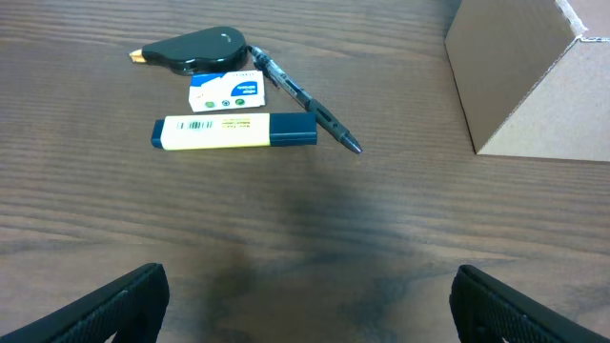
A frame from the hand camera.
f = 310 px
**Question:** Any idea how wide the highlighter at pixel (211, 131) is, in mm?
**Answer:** The real width of the highlighter at pixel (211, 131) is roughly 24 millimeters.

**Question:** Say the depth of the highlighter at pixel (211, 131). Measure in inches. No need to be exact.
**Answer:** Measured from the camera, the highlighter at pixel (211, 131) is 8 inches away.

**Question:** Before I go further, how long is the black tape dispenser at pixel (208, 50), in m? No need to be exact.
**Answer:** Taking its longest dimension, the black tape dispenser at pixel (208, 50) measures about 0.10 meters.

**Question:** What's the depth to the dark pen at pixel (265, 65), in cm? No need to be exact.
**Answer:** The dark pen at pixel (265, 65) appears at a camera distance of 26 centimeters.

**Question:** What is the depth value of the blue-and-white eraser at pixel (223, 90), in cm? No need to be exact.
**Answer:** The blue-and-white eraser at pixel (223, 90) lies at roughly 23 centimeters from the camera.

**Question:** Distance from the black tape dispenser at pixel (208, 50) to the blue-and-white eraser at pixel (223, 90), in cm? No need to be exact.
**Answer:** The distance from the blue-and-white eraser at pixel (223, 90) to the black tape dispenser at pixel (208, 50) is 5 centimeters.

